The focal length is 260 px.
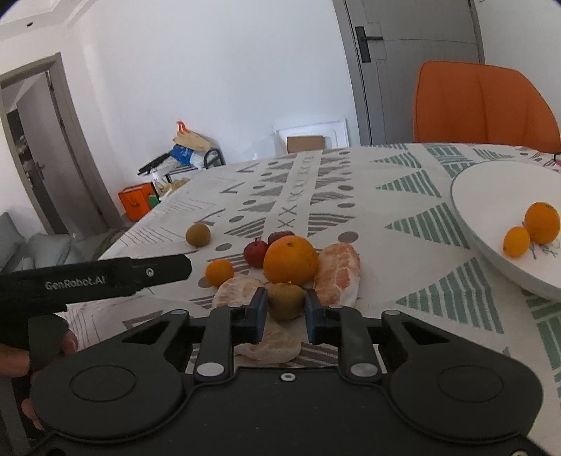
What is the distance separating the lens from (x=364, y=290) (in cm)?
17.7

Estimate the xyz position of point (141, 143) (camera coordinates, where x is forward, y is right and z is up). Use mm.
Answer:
(1925, -1275, 768)

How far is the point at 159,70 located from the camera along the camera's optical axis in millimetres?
1516

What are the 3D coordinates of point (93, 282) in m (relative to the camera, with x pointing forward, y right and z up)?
(0.110, -0.105, -0.027)

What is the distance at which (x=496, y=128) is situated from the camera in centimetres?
49.2

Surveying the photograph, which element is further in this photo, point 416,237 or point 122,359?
point 416,237

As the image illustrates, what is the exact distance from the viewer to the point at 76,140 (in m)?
1.772

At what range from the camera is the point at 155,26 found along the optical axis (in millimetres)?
1296

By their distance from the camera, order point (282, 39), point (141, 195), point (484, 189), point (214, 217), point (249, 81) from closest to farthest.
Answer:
1. point (484, 189)
2. point (214, 217)
3. point (282, 39)
4. point (249, 81)
5. point (141, 195)

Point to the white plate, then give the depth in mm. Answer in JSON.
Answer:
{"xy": [491, 196], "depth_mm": 194}

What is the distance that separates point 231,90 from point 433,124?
4.686 feet

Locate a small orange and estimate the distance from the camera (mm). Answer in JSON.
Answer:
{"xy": [219, 272], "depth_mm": 208}

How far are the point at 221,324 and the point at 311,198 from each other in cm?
23.8

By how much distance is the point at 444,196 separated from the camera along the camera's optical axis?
24.6cm

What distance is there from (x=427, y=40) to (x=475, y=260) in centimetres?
156.0

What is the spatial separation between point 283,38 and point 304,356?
5.485 ft

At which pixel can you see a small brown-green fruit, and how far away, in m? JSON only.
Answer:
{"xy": [286, 301], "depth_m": 0.128}

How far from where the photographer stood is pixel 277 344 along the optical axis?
13.7 centimetres

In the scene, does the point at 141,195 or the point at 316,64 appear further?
the point at 141,195

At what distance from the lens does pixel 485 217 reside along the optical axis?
0.179 metres

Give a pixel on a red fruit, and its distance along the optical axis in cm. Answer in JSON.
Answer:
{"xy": [256, 253], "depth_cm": 21.7}
